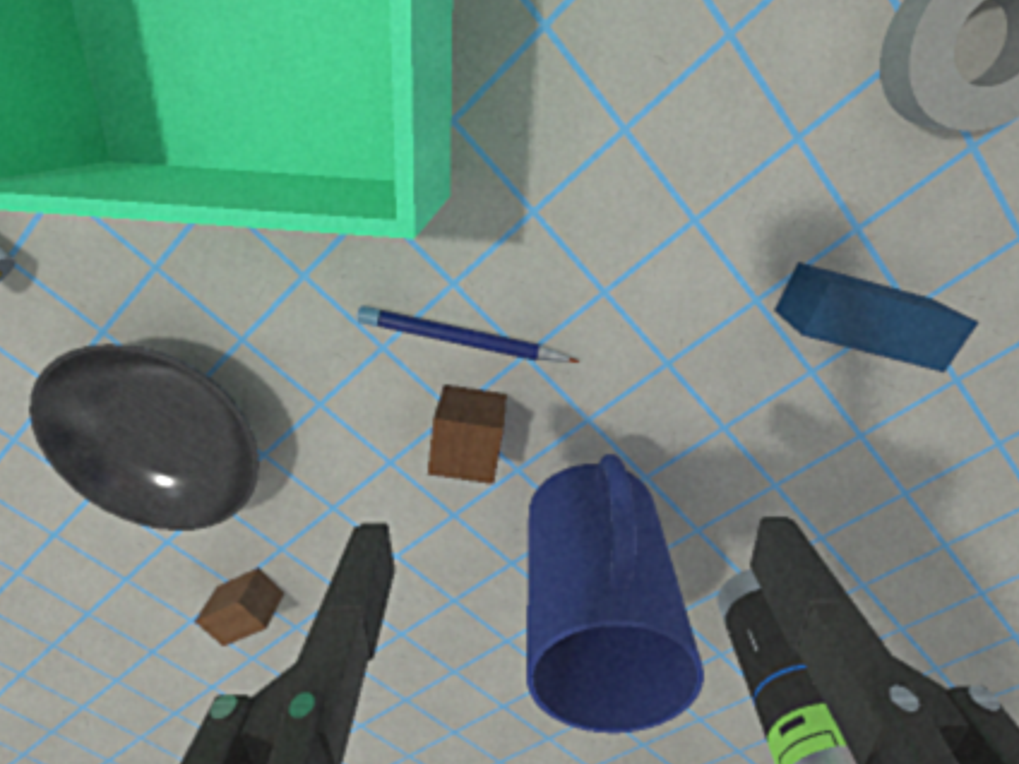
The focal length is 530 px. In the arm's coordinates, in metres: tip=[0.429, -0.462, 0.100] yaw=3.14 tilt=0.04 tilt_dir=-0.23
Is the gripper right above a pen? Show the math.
Pen: pixel (457, 335)
Where the gripper would land: (555, 341)
Offset right in the picture ≈ -0.049 m
Offset up in the picture ≈ 0.008 m
Picture right, in the arm's axes = (cos(yaw), sin(yaw)) = (cos(3.14), sin(3.14)) = (-1.000, 0.002)
Picture up, in the arm's axes = (-sin(yaw), cos(yaw)) = (-0.002, -1.000)
Move = offset right · picture right + offset up · picture up = -0.049 · (-1.000, 0.002) + 0.008 · (-0.002, -1.000) = (0.049, -0.008) m
Goal = tip + move = (0.429, -0.462) + (0.049, -0.008) = (0.478, -0.470) m
Length of the move = √(0.049² + (-0.008)²) = 0.050 m
Lined up (within 0.02 m)? 0.050 ≥ 0.02, so no
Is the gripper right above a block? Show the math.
Block: pixel (467, 433)
Where the gripper would land: (555, 341)
Offset right in the picture ≈ -0.044 m
Offset up in the picture ≈ -0.033 m
Picture right, in the arm's axes = (cos(yaw), sin(yaw)) = (cos(3.14), sin(3.14)) = (-1.000, 0.002)
Picture up, in the arm's axes = (-sin(yaw), cos(yaw)) = (-0.002, -1.000)
Move = offset right · picture right + offset up · picture up = -0.044 · (-1.000, 0.002) + (-0.033) · (-0.002, -1.000) = (0.044, 0.033) m
Goal = tip + move = (0.429, -0.462) + (0.044, 0.033) = (0.473, -0.429) m
Length of the move = √(0.044² + 0.033²) = 0.055 m
Lined up (within 0.02 m)? 0.055 ≥ 0.02, so no
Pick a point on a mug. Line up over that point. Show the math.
Mug: pixel (585, 594)
Where the gripper would land: (555, 341)
Offset right in the picture ≈ 0.010 m
Offset up in the picture ≈ -0.080 m
Picture right, in the arm's axes = (cos(yaw), sin(yaw)) = (cos(3.14), sin(3.14)) = (-1.000, 0.002)
Picture up, in the arm's axes = (-sin(yaw), cos(yaw)) = (-0.002, -1.000)
Move = offset right · picture right + offset up · picture up = 0.010 · (-1.000, 0.002) + (-0.080) · (-0.002, -1.000) = (-0.010, 0.080) m
Goal = tip + move = (0.429, -0.462) + (-0.010, 0.080) = (0.419, -0.382) m
Length of the move = √((-0.010)² + 0.080²) = 0.081 m
Already lined up (within 0.02 m)? 0.081 ≥ 0.02, so no
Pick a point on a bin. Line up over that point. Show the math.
Bin: pixel (111, 25)
Where the gripper would land: (555, 341)
Offset right in the picture ≈ -0.184 m
Offset up in the picture ≈ 0.147 m
Picture right, in the arm's axes = (cos(yaw), sin(yaw)) = (cos(3.14), sin(3.14)) = (-1.000, 0.002)
Picture up, in the arm's axes = (-sin(yaw), cos(yaw)) = (-0.002, -1.000)
Move = offset right · picture right + offset up · picture up = -0.184 · (-1.000, 0.002) + 0.147 · (-0.002, -1.000) = (0.184, -0.147) m
Goal = tip + move = (0.429, -0.462) + (0.184, -0.147) = (0.613, -0.609) m
Length of the move = √(0.184² + (-0.147)²) = 0.236 m
Already lined up (within 0.02 m)? 0.236 ≥ 0.02, so no
